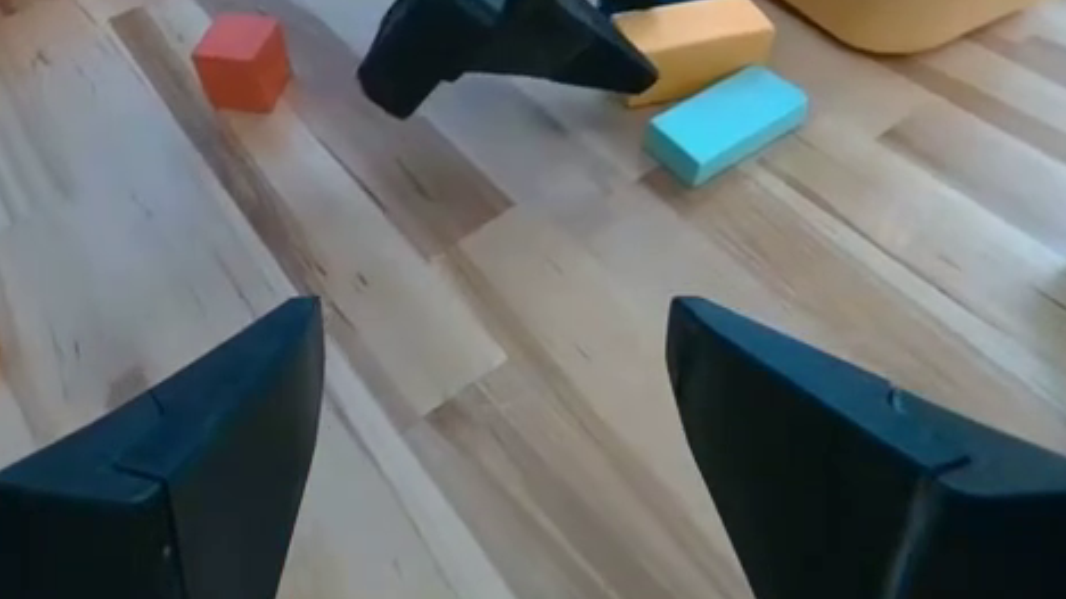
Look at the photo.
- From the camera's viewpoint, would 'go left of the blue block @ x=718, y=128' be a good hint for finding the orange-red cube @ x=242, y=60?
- yes
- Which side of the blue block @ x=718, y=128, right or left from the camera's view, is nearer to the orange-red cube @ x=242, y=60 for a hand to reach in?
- left
